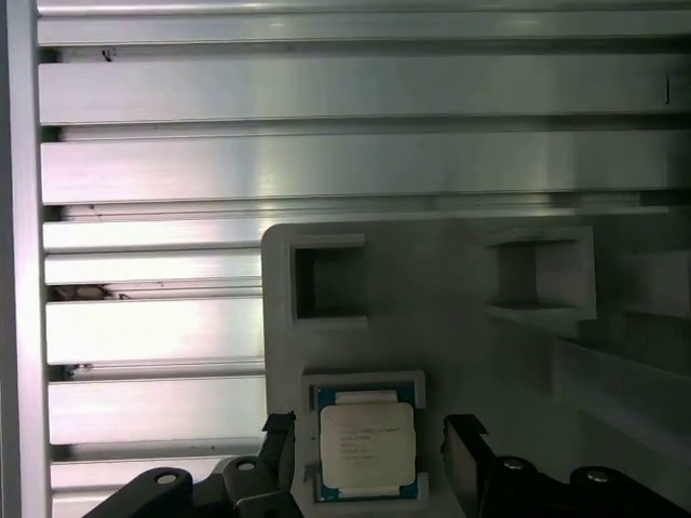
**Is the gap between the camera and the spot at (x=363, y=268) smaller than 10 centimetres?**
No.

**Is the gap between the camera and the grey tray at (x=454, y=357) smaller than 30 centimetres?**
Yes.

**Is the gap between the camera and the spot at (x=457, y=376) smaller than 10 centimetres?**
No.

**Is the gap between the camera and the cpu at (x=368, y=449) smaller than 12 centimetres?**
No.

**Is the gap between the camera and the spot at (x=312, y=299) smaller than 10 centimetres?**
No.

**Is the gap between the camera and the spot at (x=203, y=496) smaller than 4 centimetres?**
No.

